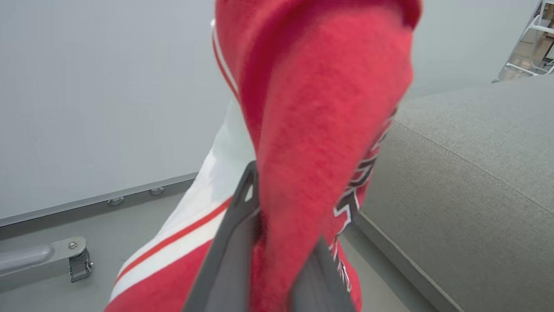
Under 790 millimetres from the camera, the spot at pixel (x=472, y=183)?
yes
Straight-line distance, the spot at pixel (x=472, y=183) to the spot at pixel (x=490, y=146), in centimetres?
about 8 centimetres
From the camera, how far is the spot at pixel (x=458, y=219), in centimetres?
about 41 centimetres
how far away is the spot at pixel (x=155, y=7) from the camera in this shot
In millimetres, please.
about 420 millimetres
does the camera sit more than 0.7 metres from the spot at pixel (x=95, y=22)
no
